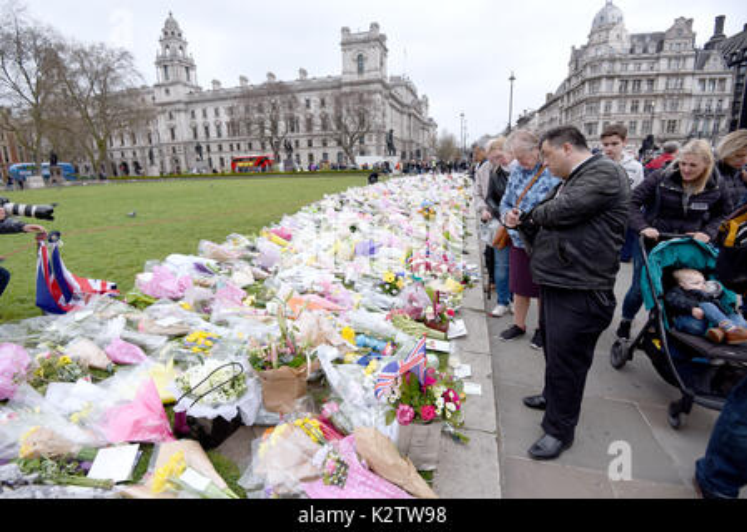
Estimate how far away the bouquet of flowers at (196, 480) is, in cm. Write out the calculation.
Edges: (151, 487), (238, 496)
Real size ≈ 39.4 cm
Size in the image = √((238 - 151)² + (496 - 487)²) = 87 px
Focal length ≈ 370 px
Depth = focal length · real size / size in the image = 370 · 39.4 / 87 = 167.6 cm
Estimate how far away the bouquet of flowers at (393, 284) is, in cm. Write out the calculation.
Edges: (378, 285), (404, 285)
Real size ≈ 30.2 cm
Size in the image = 404 - 378 = 26 px
Depth = focal length · real size / size in the image = 370 · 30.2 / 26 = 429.8 cm
